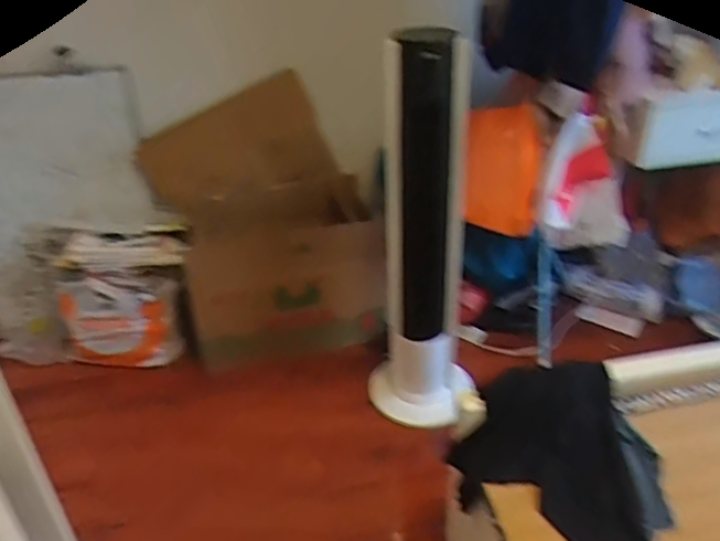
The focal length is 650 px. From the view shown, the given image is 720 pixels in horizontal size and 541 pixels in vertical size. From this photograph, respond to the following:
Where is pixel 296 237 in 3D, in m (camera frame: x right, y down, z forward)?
(-0.211, -0.107, 2.133)

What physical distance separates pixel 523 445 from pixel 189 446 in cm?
146.4

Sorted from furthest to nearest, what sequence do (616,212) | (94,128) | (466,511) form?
1. (94,128)
2. (616,212)
3. (466,511)

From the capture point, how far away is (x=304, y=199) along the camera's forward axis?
2114 millimetres

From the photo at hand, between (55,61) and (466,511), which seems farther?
(55,61)

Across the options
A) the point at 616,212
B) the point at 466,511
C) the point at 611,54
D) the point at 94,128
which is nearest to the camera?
the point at 466,511

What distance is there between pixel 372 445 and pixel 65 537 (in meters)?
1.002

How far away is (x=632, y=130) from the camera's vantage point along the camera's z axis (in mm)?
2439

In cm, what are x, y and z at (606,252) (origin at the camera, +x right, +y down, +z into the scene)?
(86.4, -6.4, 226.2)

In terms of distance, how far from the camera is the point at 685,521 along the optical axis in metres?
1.097

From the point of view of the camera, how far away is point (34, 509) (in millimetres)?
1121

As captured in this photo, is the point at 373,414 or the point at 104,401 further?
the point at 104,401

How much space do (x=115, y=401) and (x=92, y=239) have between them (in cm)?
64.3

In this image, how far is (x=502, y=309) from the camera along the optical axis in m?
2.367

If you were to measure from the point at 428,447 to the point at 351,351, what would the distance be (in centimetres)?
37.4

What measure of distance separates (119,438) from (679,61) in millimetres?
2328

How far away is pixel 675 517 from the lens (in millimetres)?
1109

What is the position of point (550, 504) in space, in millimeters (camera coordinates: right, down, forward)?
(341, 417, 1156)

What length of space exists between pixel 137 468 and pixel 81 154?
113.2cm

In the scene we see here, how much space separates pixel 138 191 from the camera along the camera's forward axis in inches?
84.19

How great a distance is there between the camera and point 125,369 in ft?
7.336

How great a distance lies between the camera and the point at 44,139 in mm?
2009
